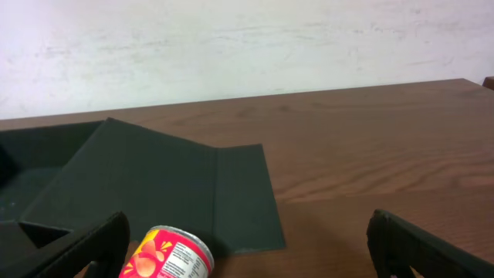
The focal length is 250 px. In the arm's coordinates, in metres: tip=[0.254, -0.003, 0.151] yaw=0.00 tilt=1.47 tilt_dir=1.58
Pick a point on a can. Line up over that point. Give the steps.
Can: at (172, 255)
Where the gripper would land: below the picture
Gap right in the picture ≈ -0.066 m
Gap up in the picture ≈ 0.056 m
Picture right, in the arm's axes = (cos(yaw), sin(yaw)) = (cos(0.00), sin(0.00)) = (1.000, 0.000)
Picture up, in the arm's axes = (-sin(yaw), cos(yaw)) = (0.000, 1.000)
Move = gap right × picture right + gap up × picture up = -0.066 × (1.000, 0.000) + 0.056 × (0.000, 1.000) = (-0.066, 0.056) m
Target = tip + move = (0.254, -0.003) + (-0.066, 0.056) = (0.188, 0.053) m
Distance to move = √((-0.066)² + 0.056²) = 0.087 m
Lined up already (within 0.02 m)? 0.087 ≥ 0.02, so no
